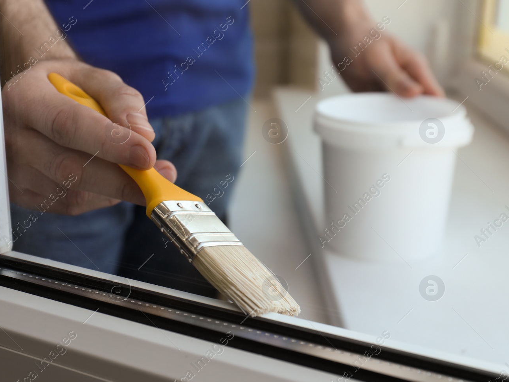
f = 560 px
Length of the paintbrush near (x=201, y=235), in centimeters? Leave out the unit.
19.2
Planning a pinch grasp on the white plastic bucket near (x=388, y=172): how wide is it, in centimeters? Leave out the unit.
14.7
